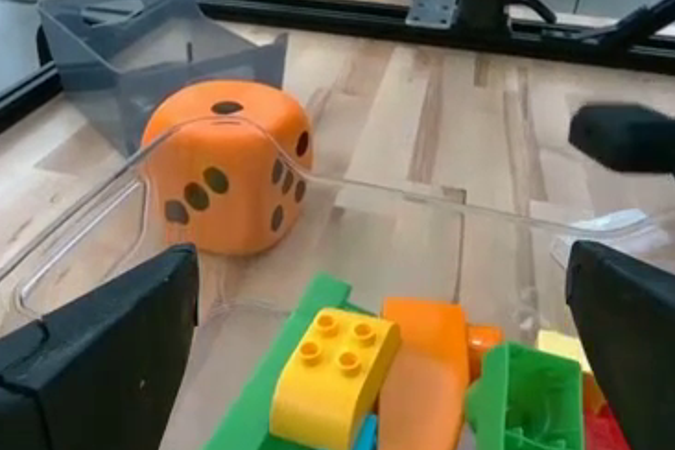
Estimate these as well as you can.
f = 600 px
Decreasing the gripper's distance from the bricks requires a lateral move to the right.
As seen in the photo, from the gripper the orange dice is off to the left.
Along the image's vertical axis, the orange dice is displaced from the bricks in this direction: up.
